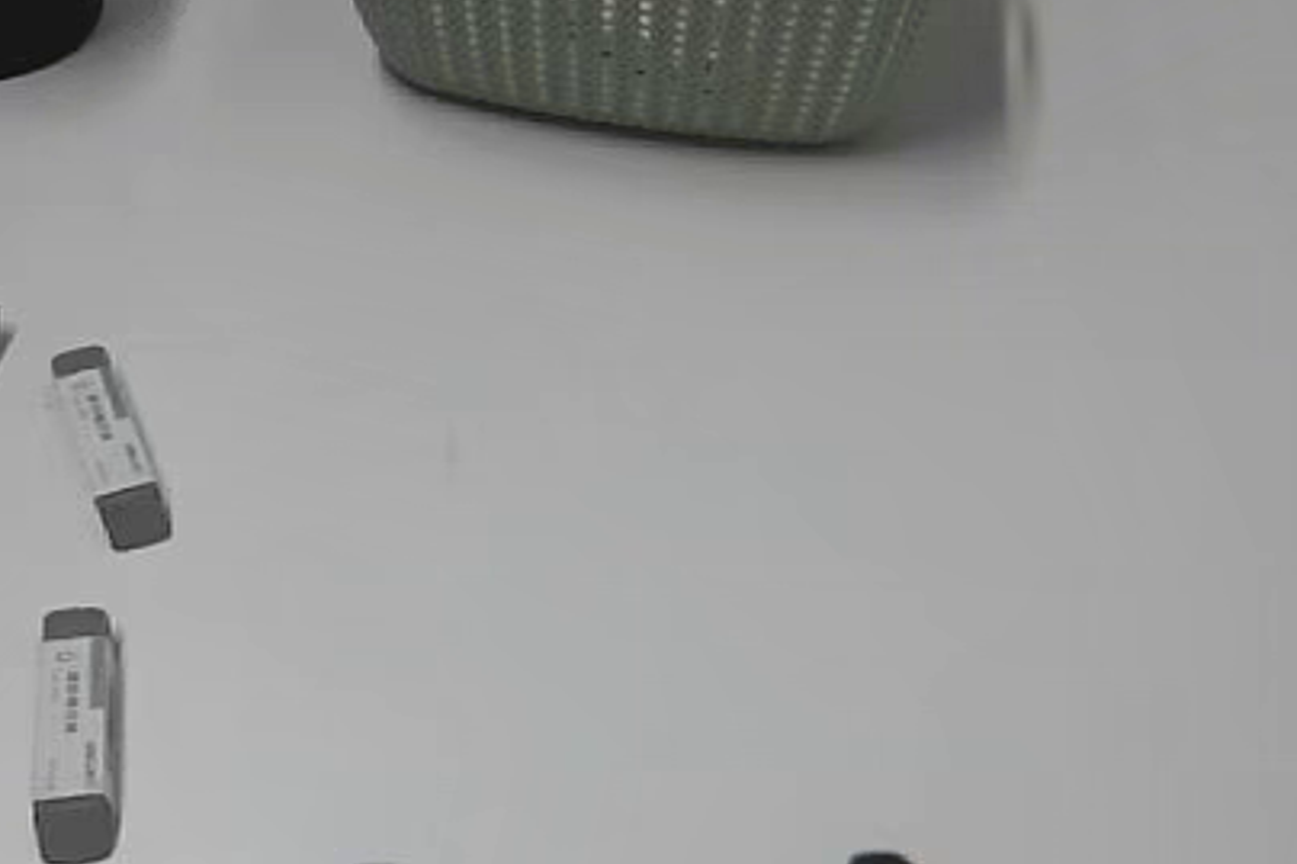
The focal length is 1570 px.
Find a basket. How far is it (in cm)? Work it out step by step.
Pixel: (643, 30)
Edge pixels: (377, 48), (929, 48)
Size in pixels = 929 - 377 = 552 px
Physical size ≈ 16.6 cm
Distance = focal length * physical size / size in pixels = 1570 * 16.6 / 552 = 47.2 cm
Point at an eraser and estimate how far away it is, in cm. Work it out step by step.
Pixel: (81, 733)
Edge pixels: (35, 736), (121, 738)
Size in pixels = sqrt((121 - 35)^2 + (738 - 736)^2) = 86 px
Physical size ≈ 1.9 cm
Distance = focal length * physical size / size in pixels = 1570 * 1.9 / 86 = 34.7 cm
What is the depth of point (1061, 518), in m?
0.417
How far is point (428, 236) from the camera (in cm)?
46.1
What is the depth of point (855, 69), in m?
0.461
